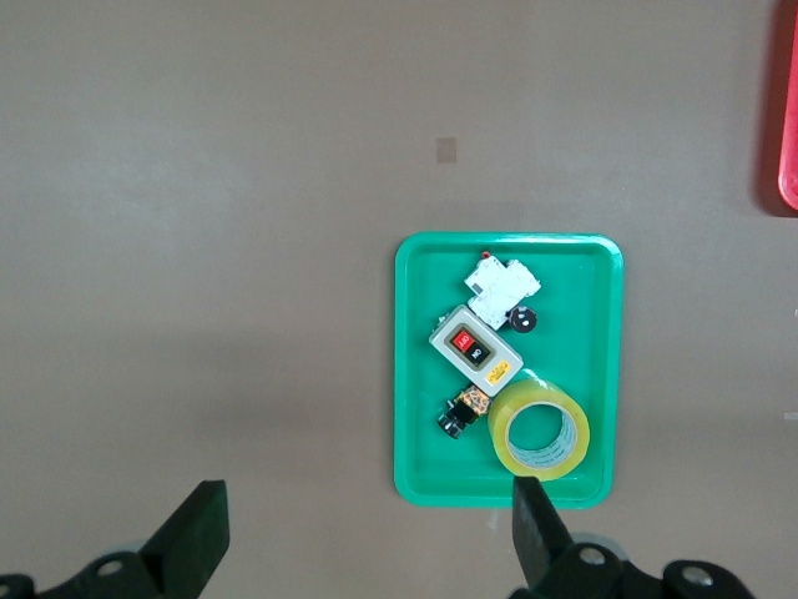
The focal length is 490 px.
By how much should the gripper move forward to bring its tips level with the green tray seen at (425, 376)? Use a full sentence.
To be level with the green tray seen at (425, 376), the gripper must still advance 43 centimeters.

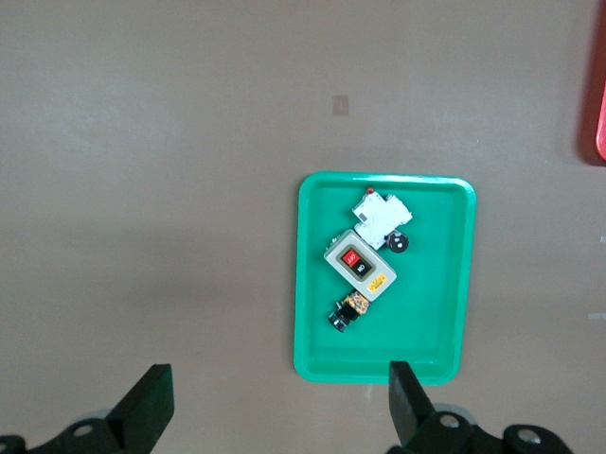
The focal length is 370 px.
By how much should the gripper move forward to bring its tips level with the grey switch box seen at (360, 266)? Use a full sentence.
To be level with the grey switch box seen at (360, 266), the gripper must still advance 36 centimeters.

